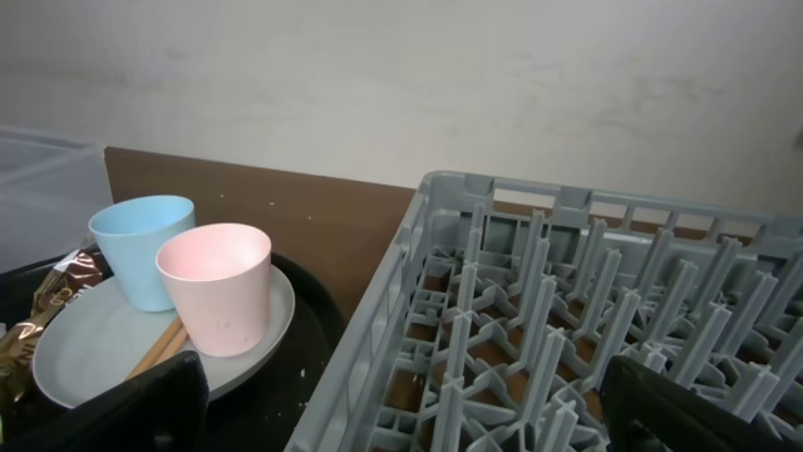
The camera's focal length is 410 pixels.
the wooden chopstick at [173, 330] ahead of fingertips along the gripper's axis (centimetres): 18.2
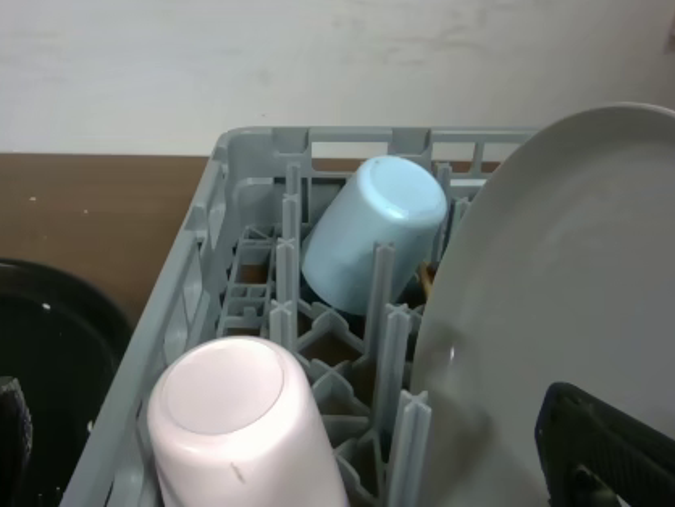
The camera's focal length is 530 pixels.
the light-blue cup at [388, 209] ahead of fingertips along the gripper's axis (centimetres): 19.8
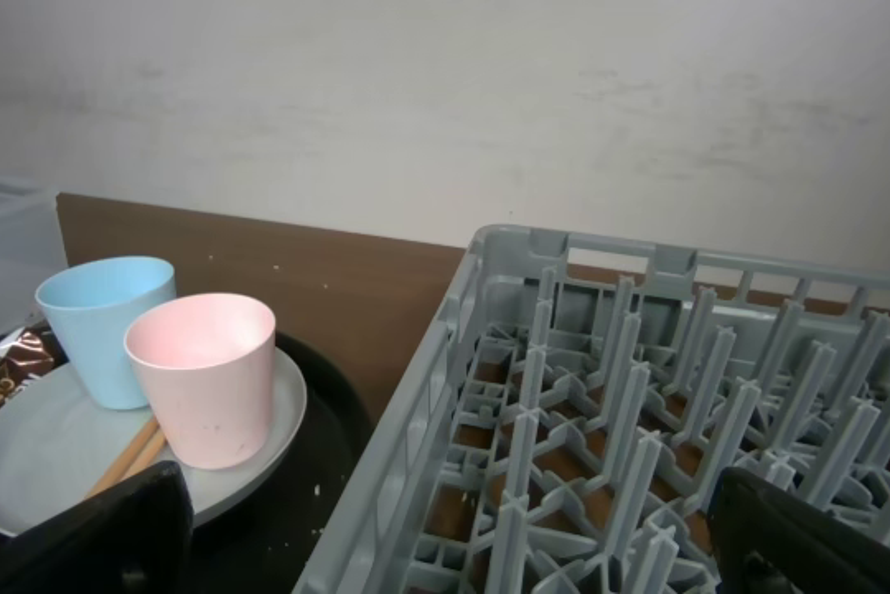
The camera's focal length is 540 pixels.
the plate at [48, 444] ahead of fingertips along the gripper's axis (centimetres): 18.7
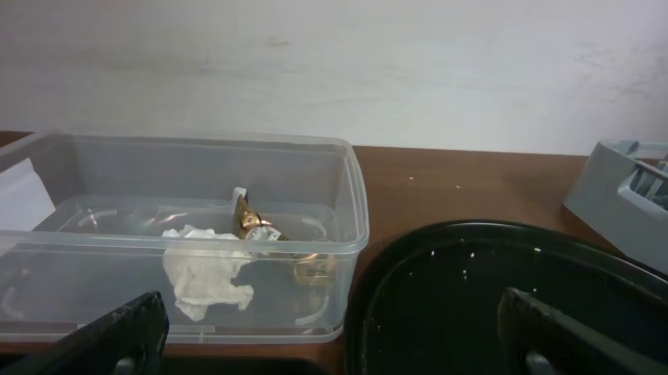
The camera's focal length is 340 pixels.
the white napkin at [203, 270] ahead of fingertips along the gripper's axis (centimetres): 11.1
